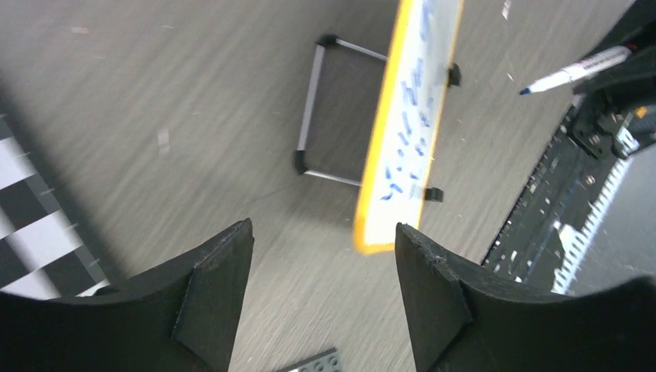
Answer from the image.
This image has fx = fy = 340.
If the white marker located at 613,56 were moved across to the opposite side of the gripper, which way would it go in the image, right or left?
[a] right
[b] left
b

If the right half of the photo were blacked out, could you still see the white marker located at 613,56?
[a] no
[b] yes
a

